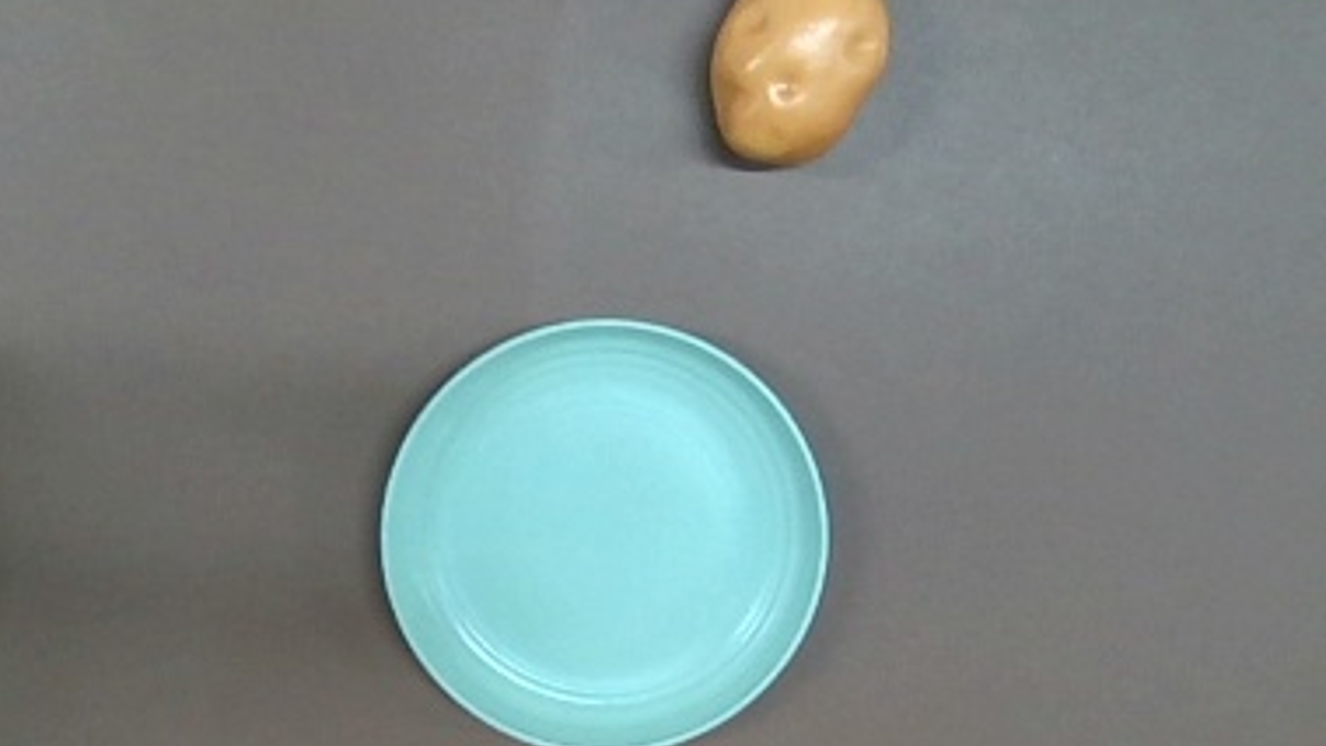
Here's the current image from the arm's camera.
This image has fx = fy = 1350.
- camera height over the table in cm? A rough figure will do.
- 61 cm.
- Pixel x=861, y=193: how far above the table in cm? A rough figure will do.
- 0 cm.
